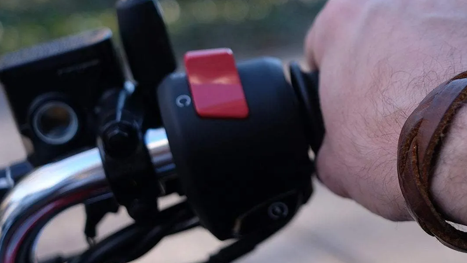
> Compare pixel (379, 17) with the brown leather bracelet @ (429, 149): which one is closer to the camera?
brown leather bracelet @ (429, 149)
> What depth does the camera see the black plastic bracket @ (128, 155) at, in centimetres? Number only.
37.1
> If I'm looking through this camera, how far away is pixel (409, 164), in centimetres? Number only.
34.7
> Can you tell how far pixel (392, 27) is from the camera, in centimetres? Number only.
39.3
